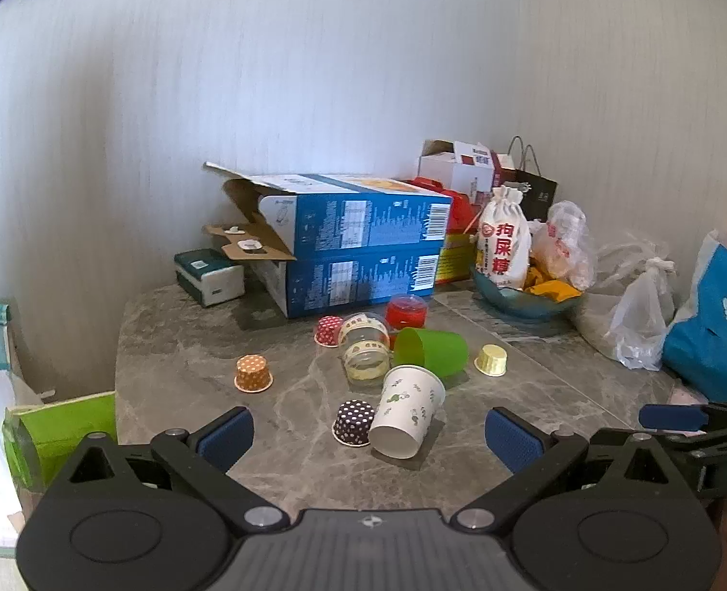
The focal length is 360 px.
Q: Find a red lidded tub. Give the pixel, then the depth in meters. (Use "unknown" if it's out of view.)
A: (406, 311), 0.516 m
Q: Where in the image do you see the green plastic cup, and how far from the camera (in meters)? (Use "unknown" if it's out of view.)
A: (430, 350), 0.443 m
Q: Please identify which of the grey marble table at pixel (185, 352) and the spot at (154, 263) is nearest the camera. (Use "unknown" if it's out of view.)
A: The grey marble table at pixel (185, 352)
Q: If you measured from the camera, would the spot at (563, 476) or the spot at (354, 242) be closer?
A: The spot at (563, 476)
